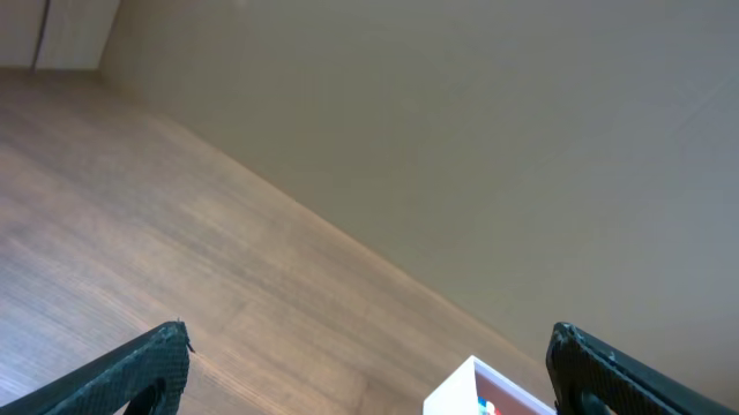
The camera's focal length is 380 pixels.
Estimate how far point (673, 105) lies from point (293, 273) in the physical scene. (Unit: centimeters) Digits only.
58.0
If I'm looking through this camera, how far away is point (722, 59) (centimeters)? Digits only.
49.3
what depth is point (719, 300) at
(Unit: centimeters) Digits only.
61.0
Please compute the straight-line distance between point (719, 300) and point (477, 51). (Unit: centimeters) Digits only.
56.9
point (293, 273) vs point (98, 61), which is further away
point (98, 61)
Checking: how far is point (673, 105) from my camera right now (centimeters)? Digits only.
52.1
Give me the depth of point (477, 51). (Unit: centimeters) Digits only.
54.0
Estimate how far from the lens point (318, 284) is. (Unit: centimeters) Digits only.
52.2
